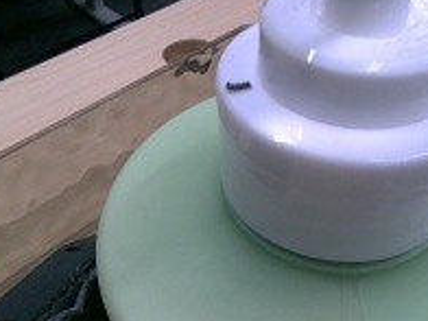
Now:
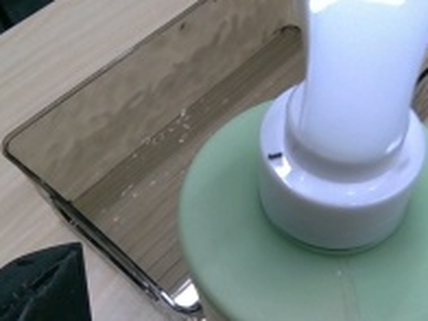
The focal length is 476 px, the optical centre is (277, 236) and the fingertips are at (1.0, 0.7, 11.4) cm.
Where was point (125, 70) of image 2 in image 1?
[37, 156]
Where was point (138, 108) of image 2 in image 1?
[52, 203]
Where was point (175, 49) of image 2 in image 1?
[105, 134]
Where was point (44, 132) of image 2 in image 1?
out of view
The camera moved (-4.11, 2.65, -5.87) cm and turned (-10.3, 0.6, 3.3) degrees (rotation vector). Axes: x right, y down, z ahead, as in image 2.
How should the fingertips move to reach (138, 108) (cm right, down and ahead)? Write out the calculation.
In image 1: (52, 203)
Lens distortion: small
With the camera's turn undone = (52, 203) rotated by (10.3, -0.6, -3.3) degrees = (36, 128)
Shift in x = 36 - 138 = -102 px
Pixels from centre = 36 - 277 = -241 px
Depth = (focal length × move right - pixels from centre × move ahead) / shift = (476 × (-4.11) - (-241) × (-5.87)) / (-102) = (-1956.36 - 1414.67) / (-102) = -3371.03 / (-102) = 33.0 cm
Right of the camera = (x - centre x) × depth / focal length = (138 - 277) × 33.0 / 476 = -9.6 cm
Down from the camera = (y - centre y) × depth / focal length = (108 - 236) × 33.0 / 476 = -8.9 cm
Offset = (right, down, depth) - fingertips = (-9.6, -8.9, 33.0) - (1.0, 0.7, 11.4) = (-10.6, -9.6, 21.6) cm
Between the fingers? no
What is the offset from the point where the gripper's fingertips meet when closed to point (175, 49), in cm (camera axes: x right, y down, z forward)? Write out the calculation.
In image 1: (105, 134)
Lens distortion: small
With the camera's turn undone = (105, 134) rotated by (10.3, -0.6, -3.3) degrees = (81, 50)
Shift in x = 81 - 175 = -94 px
Pixels from centre = 81 - 277 = -196 px
Depth = (focal length × move right - pixels from centre × move ahead) / shift = (476 × (-4.11) - (-196) × (-5.87)) / (-94) = (-1956.36 - 1150.52) / (-94) = -3106.88 / (-94) = 33.1 cm
Right of the camera = (x - centre x) × depth / focal length = (175 - 277) × 33.1 / 476 = -7.1 cm
Down from the camera = (y - centre y) × depth / focal length = (49 - 236) × 33.1 / 476 = -13.0 cm
Offset = (right, down, depth) - fingertips = (-7.1, -13.0, 33.1) - (1.0, 0.7, 11.4) = (-8.1, -13.7, 21.7) cm
Between the fingers? no
